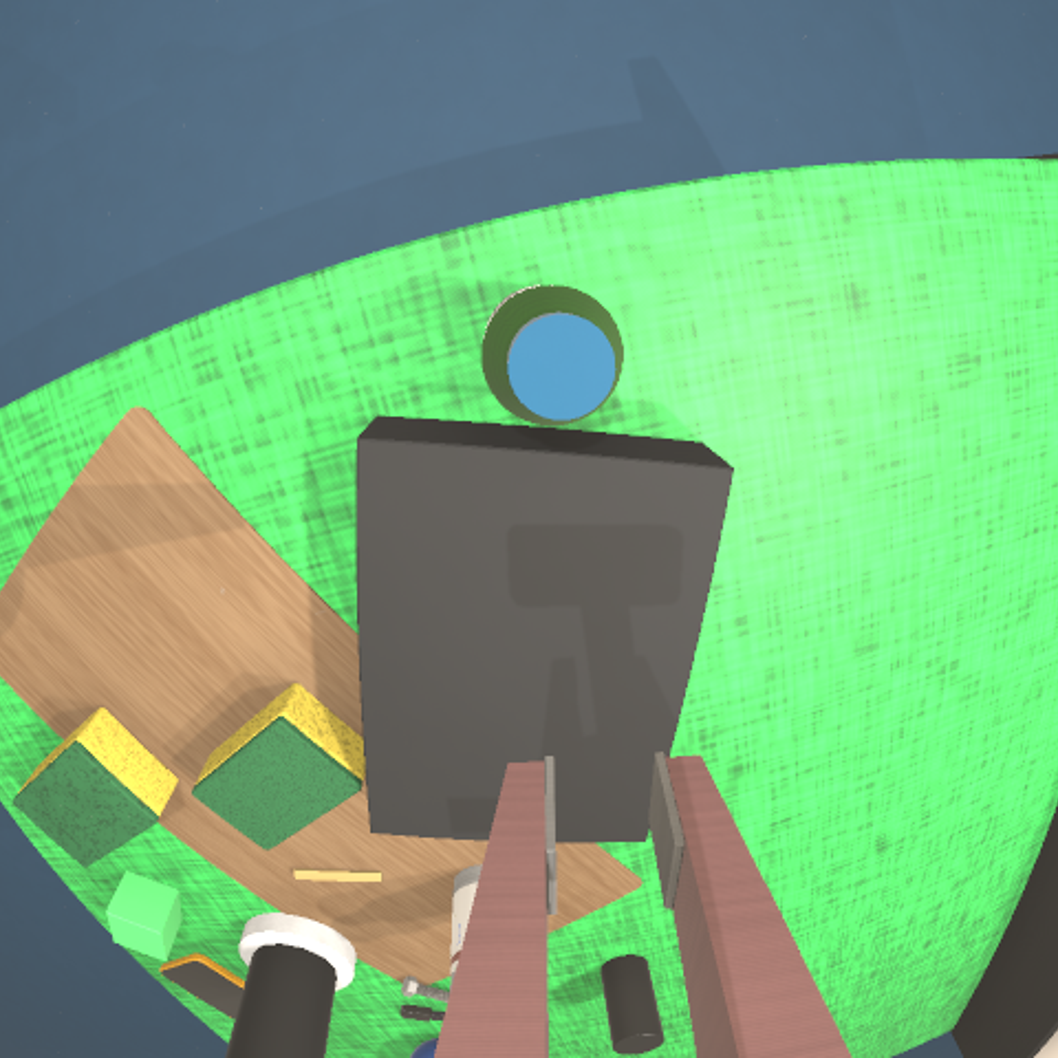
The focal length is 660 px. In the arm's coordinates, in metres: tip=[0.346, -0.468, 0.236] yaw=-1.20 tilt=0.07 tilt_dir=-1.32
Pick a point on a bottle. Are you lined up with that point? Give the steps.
Bottle: pixel (552, 353)
Where the gripper would land: (544, 510)
Error right in the image: about 0.000 m
Error up in the image: about 0.066 m
Image right, in the arm's axes = (cos(yaw), sin(yaw)) = (cos(-1.20), sin(-1.20)) = (0.362, -0.932)
Image up, in the arm's axes = (-sin(yaw), cos(yaw)) = (0.932, 0.362)
Move = error right * image right + error up * image up = 0.000 * (0.362, -0.932) + 0.066 * (0.932, 0.362) = (0.062, 0.024) m
Goal = tip + move = (0.346, -0.468) + (0.062, 0.024) = (0.408, -0.444) m
Length of the move = sqrt(0.062^2 + 0.024^2) = 0.066 m
Lined up (within 0.02 m)? 0.066 >= 0.02, so no
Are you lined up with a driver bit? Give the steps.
Driver bit: pixel (338, 876)
Where the gripper would land: (544, 510)
Error right in the image: about -0.138 m
Error up in the image: about -0.256 m
Image right, in the arm's axes = (cos(yaw), sin(yaw)) = (cos(-1.20), sin(-1.20)) = (0.362, -0.932)
Image up, in the arm's axes = (-sin(yaw), cos(yaw)) = (0.932, 0.362)
Move = error right * image right + error up * image up = -0.138 * (0.362, -0.932) + (-0.256) * (0.932, 0.362) = (-0.289, 0.036) m
Goal = tip + move = (0.346, -0.468) + (-0.289, 0.036) = (0.057, -0.432) m
Length of the move = sqrt((-0.289)^2 + 0.036^2) = 0.291 m
Lined up (within 0.02 m)? 0.291 >= 0.02, so no
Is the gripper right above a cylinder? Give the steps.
Cylinder: pixel (631, 1006)
Where the gripper would land: (544, 510)
Error right in the image: about 0.053 m
Error up in the image: about -0.381 m
Image right, in the arm's axes = (cos(yaw), sin(yaw)) = (cos(-1.20), sin(-1.20)) = (0.362, -0.932)
Image up, in the arm's axes = (-sin(yaw), cos(yaw)) = (0.932, 0.362)
Move = error right * image right + error up * image up = 0.053 * (0.362, -0.932) + (-0.381) * (0.932, 0.362) = (-0.336, -0.187) m
Goal = tip + move = (0.346, -0.468) + (-0.336, -0.187) = (0.010, -0.655) m
Length of the move = sqrt((-0.336)^2 + (-0.187)^2) = 0.385 m
Lined up (within 0.02 m)? 0.385 >= 0.02, so no
